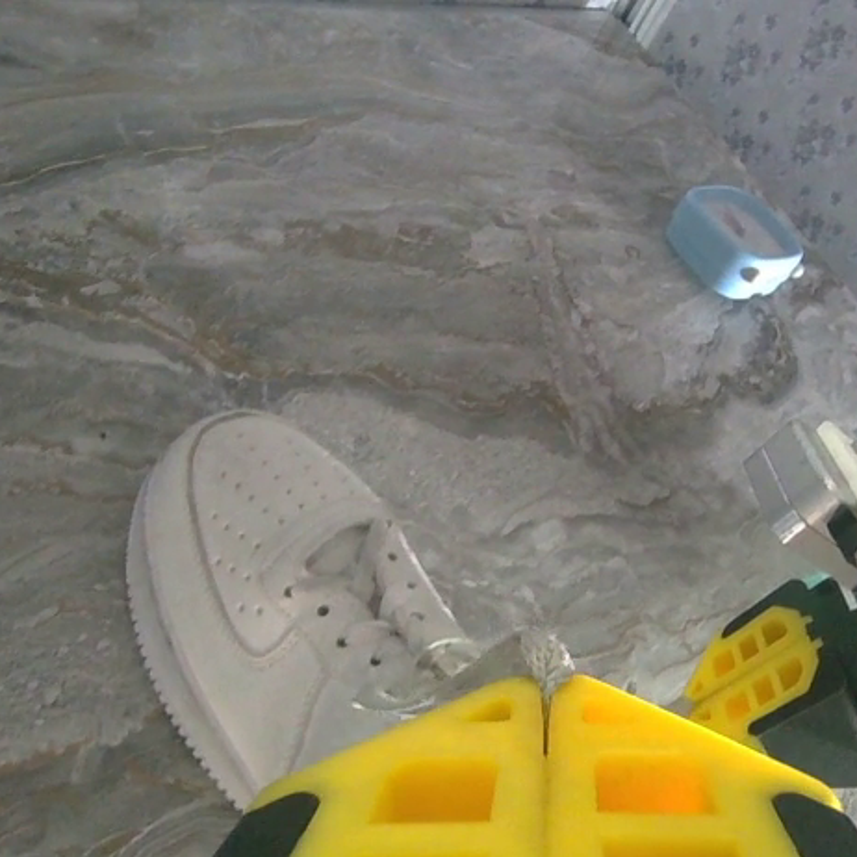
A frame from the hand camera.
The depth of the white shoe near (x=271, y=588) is 24.8 cm.
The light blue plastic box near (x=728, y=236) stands 4.9 cm high.
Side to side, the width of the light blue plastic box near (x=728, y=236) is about 10.0 cm.
